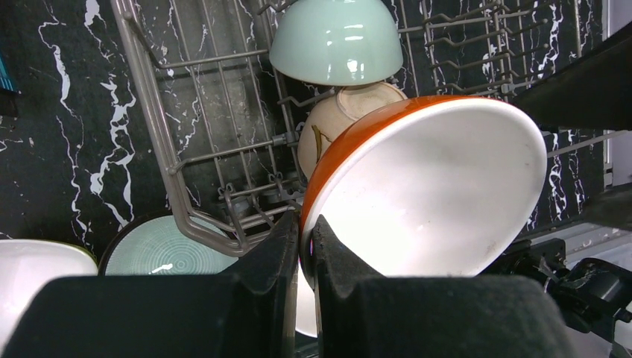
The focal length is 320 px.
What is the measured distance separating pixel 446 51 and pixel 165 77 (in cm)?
34.9

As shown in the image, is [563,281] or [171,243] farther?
[563,281]

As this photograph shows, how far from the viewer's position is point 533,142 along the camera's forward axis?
13.0 cm

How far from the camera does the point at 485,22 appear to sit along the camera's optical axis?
44.1cm

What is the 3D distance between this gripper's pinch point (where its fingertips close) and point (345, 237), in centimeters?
3.4

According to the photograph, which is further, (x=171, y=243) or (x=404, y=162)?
(x=171, y=243)

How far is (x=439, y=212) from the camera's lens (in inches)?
7.03

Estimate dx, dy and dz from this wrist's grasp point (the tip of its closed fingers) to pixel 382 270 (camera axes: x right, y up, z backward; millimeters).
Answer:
(43, -32, -30)

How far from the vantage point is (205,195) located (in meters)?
0.344

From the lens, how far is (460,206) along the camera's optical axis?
0.568ft

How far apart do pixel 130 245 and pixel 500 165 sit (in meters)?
0.271

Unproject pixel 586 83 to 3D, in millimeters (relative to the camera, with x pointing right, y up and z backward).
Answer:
(144, 52, -166)

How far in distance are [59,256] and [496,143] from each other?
332 mm

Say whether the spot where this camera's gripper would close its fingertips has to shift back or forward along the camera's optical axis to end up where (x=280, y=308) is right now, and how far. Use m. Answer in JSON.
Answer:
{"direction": "back", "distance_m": 0.092}

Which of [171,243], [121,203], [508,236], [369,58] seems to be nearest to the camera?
[508,236]

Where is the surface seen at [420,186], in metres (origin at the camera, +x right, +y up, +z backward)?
(0.060, -0.002, -0.174)

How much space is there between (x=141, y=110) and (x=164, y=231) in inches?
5.10

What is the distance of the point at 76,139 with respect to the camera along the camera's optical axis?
30.3 centimetres

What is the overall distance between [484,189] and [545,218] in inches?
18.30

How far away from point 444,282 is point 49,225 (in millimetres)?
376

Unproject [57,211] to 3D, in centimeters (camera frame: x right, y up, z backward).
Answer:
(-24.1, -2.8, -30.3)

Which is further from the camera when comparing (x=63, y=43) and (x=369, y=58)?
(x=63, y=43)

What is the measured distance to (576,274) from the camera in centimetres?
40.6

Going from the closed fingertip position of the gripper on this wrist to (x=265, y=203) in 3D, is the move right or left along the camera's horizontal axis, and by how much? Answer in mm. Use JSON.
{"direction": "left", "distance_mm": 46}

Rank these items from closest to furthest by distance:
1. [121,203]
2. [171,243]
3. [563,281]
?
[171,243] → [121,203] → [563,281]

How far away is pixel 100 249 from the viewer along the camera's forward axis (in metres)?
0.318

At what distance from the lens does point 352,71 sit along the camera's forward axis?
24.8 centimetres
